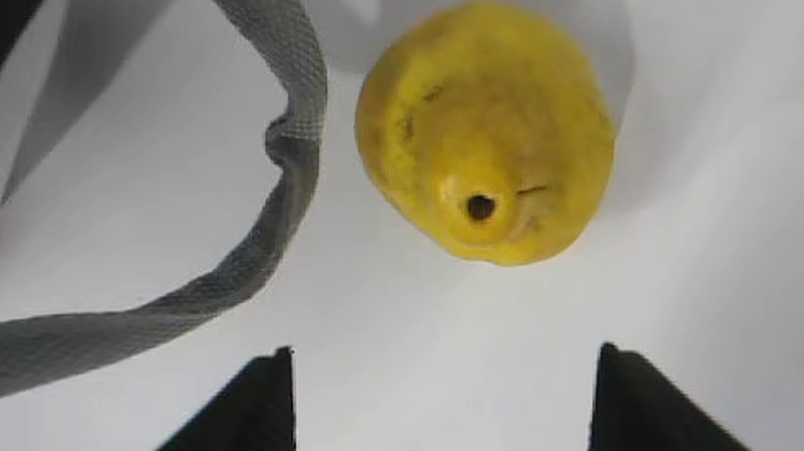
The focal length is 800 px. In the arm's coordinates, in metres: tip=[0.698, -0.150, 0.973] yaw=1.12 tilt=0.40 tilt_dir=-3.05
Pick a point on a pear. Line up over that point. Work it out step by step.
Pear: pixel (487, 129)
Where the gripper would land: (525, 278)
Offset right in the picture ≈ -0.002 m
Offset up in the picture ≈ 0.045 m
Picture right, in the arm's axes = (cos(yaw), sin(yaw)) = (cos(1.12), sin(1.12)) = (0.436, 0.900)
Picture up, in the arm's axes = (-sin(yaw), cos(yaw)) = (-0.900, 0.436)
Move = offset right × picture right + offset up × picture up = -0.002 × (0.436, 0.900) + 0.045 × (-0.900, 0.436) = (-0.041, 0.018) m
New position = tip + move = (0.698, -0.150) + (-0.041, 0.018) = (0.657, -0.132) m
Distance to move = √((-0.041)² + 0.018²) = 0.045 m
Lined up before moving (within 0.02 m)? 0.045 ≥ 0.02, so no
